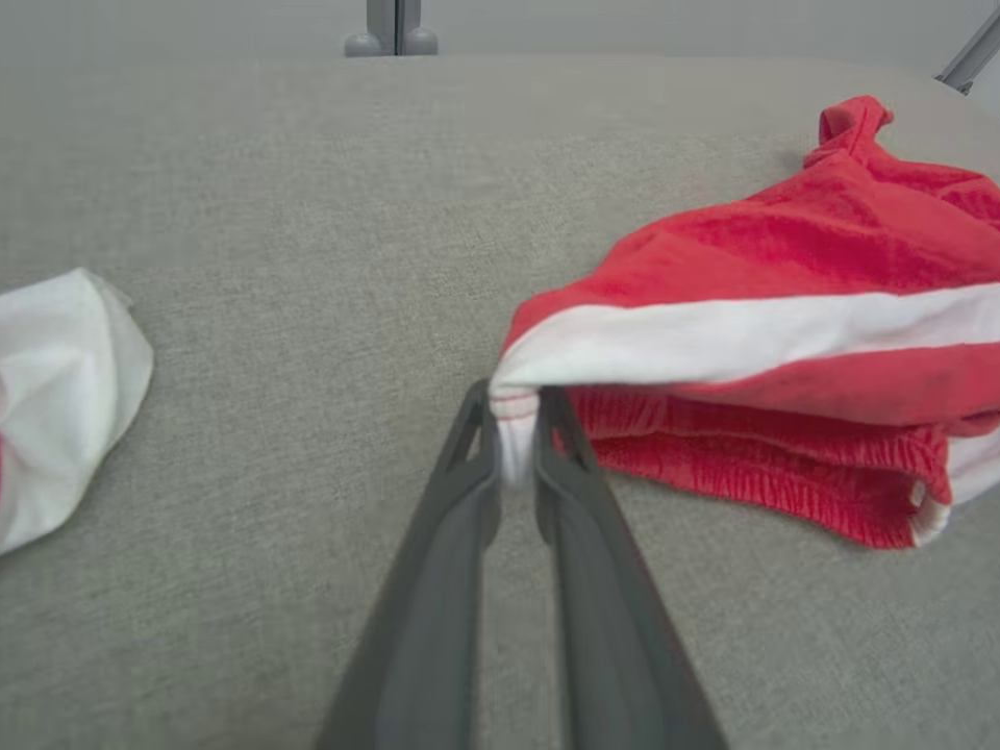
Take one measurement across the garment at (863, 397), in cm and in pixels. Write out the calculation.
Actual size ≈ 14.7 cm
Endpoints: (740, 200), (943, 525)
Size in pixels = √((943 − 740)² + (525 − 200)²) = 383 px
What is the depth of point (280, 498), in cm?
15.6
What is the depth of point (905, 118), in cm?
41.3
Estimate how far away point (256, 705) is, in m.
0.13
